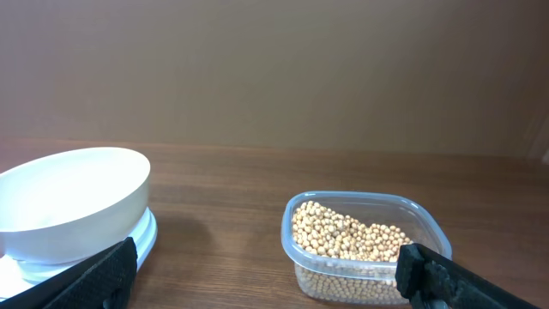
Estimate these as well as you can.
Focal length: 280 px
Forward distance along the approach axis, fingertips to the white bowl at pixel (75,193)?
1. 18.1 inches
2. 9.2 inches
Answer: 2
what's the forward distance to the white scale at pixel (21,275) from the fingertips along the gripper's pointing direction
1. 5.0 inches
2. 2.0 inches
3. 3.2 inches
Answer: 1
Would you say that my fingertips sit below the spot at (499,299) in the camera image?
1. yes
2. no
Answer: 2
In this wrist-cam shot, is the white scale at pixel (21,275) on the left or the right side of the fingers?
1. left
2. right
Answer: 1
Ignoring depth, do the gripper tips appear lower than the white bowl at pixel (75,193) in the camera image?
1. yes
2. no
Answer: 1
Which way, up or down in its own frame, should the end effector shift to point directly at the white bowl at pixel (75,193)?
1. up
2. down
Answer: 2
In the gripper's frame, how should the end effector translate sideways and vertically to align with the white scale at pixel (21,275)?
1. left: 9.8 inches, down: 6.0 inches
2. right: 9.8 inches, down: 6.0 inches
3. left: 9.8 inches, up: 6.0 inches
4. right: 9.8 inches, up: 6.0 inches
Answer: 1
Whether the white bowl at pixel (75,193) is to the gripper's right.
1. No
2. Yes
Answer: 1
